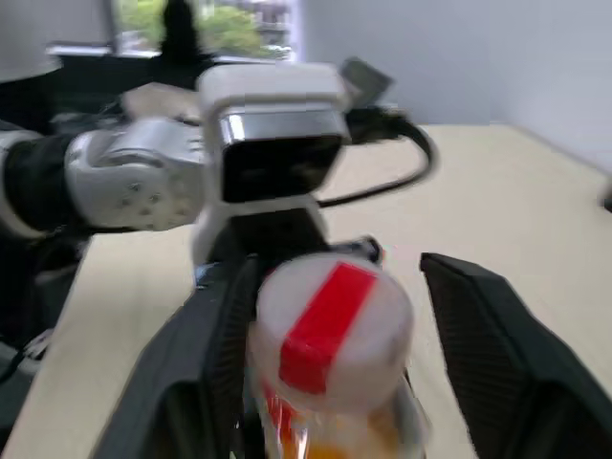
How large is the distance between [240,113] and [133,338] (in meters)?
0.234

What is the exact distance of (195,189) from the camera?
221mm

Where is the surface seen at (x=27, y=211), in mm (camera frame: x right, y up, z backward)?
(-166, 11, -226)

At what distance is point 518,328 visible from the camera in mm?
67

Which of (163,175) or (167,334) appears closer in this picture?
(167,334)

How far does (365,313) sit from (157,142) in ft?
0.573

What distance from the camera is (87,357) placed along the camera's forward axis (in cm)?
26.9

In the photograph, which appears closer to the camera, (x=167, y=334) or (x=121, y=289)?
(x=167, y=334)

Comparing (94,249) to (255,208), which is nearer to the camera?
(255,208)

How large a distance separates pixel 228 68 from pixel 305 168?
0.043m

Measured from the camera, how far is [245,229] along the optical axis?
15.9 centimetres

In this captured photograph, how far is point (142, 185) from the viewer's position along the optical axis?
0.698 ft

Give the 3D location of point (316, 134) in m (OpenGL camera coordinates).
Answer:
(0.005, 0.031, -0.121)

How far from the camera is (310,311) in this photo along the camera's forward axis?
0.308ft

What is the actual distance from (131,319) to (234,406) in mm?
259

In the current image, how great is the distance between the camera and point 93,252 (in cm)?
36.7

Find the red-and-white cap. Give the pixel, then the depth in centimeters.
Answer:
(329, 323), 9.1 centimeters

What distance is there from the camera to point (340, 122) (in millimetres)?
127
